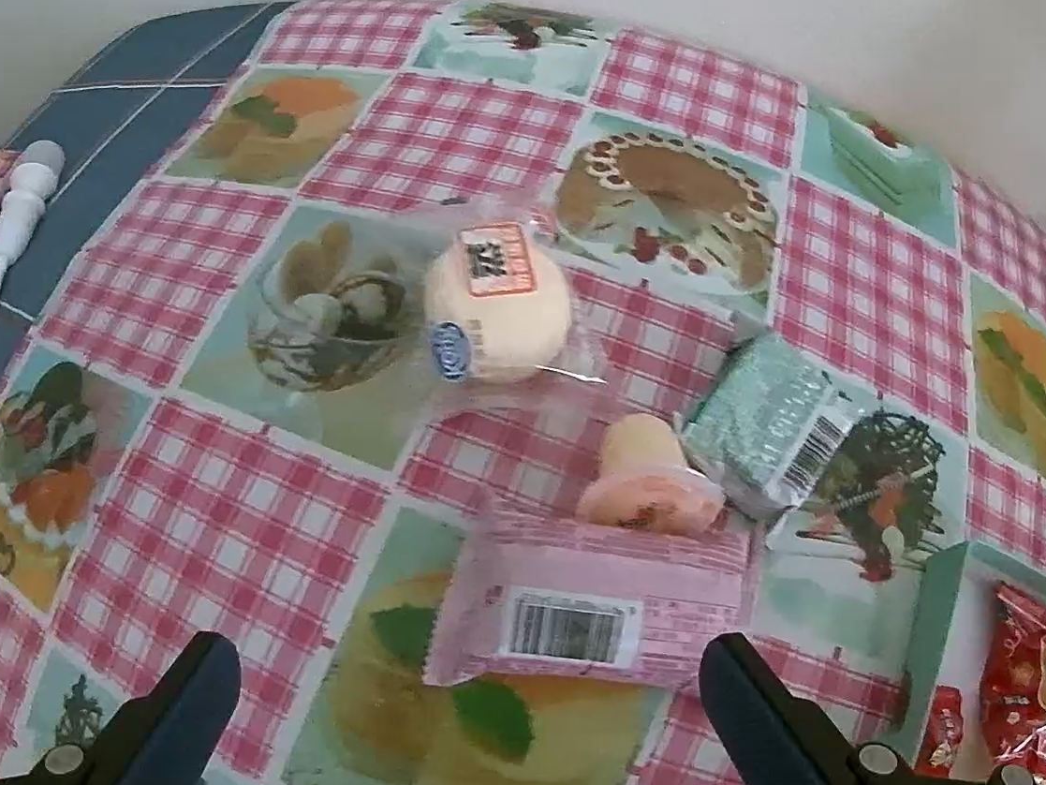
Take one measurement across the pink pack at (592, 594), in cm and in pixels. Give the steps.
Real span: about 4.6 cm
Edges: (589, 675), (596, 524)
Span in pixels = sqrt((596 - 589)^2 + (675 - 524)^2) = 151 px
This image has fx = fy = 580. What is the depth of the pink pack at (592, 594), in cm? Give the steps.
Depth = focal length * real span / span in pixels = 580 * 4.6 / 151 = 17.7 cm
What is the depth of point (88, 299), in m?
0.266
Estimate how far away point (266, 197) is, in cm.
27.6
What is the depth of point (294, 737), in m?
0.187
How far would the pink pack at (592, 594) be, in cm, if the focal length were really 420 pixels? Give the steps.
Depth = focal length * real span / span in pixels = 420 * 4.6 / 151 = 12.8 cm
